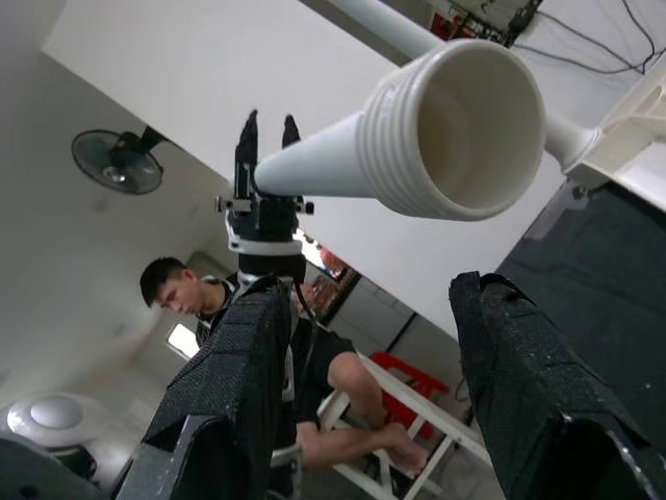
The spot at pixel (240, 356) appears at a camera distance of 6.9 centimetres.
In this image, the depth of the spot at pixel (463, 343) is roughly 9.1 centimetres.
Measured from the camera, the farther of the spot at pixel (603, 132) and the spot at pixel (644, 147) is the spot at pixel (603, 132).
